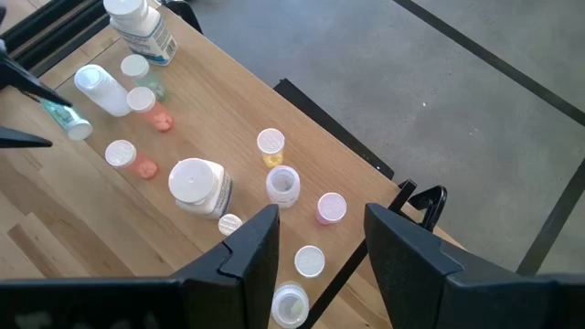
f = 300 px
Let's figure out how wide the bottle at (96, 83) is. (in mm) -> 31 millimeters.
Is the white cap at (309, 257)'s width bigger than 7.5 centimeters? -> No.
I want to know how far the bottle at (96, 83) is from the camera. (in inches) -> 11.9 inches.
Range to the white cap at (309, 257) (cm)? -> 30.0 centimeters.
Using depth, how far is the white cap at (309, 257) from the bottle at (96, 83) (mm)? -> 282 millimeters.
